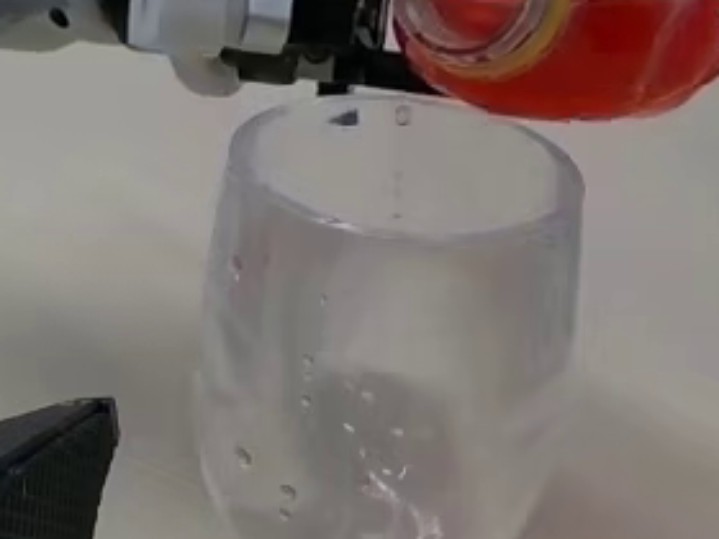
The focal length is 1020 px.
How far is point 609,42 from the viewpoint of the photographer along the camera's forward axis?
0.21m

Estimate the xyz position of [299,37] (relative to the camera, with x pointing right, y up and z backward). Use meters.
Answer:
(-0.015, 0.056, -0.249)

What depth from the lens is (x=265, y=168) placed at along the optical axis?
7.22 inches

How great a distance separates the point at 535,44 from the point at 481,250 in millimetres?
60

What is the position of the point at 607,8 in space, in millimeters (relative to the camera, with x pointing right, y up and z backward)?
(49, 51, -204)

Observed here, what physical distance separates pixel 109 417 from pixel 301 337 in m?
0.07

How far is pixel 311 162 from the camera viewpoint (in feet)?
0.62

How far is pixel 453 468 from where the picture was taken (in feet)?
0.58

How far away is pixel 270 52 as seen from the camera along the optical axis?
0.25m

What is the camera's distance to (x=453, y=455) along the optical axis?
0.577 ft

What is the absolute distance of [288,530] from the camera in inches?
7.15

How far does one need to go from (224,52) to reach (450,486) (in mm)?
125

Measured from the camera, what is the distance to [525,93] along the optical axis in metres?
0.21

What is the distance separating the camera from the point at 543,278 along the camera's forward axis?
17.2 cm

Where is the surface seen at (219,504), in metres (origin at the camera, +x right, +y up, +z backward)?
(-0.027, -0.044, -0.189)
